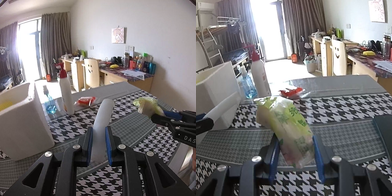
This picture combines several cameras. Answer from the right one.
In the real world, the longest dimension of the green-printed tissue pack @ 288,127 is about three inches.
